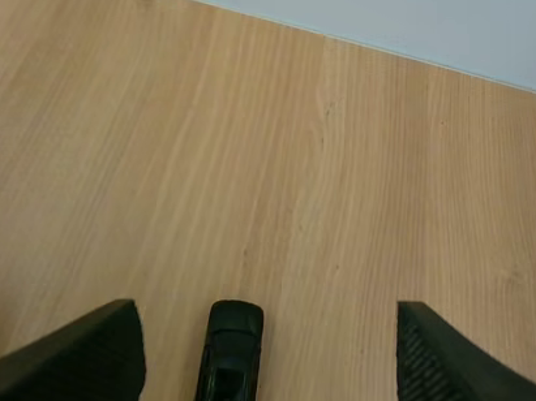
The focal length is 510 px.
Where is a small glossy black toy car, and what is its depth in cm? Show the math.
Location: (226, 388)
Edge pixels: (200, 369), (257, 380)
Span in pixels = sqrt((257 - 200)^2 + (380 - 369)^2) = 58 px
Real span: about 2.6 cm
Depth = focal length * real span / span in pixels = 510 * 2.6 / 58 = 22.9 cm
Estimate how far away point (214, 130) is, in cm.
31.7
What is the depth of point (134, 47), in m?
0.34
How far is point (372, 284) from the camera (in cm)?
29.1
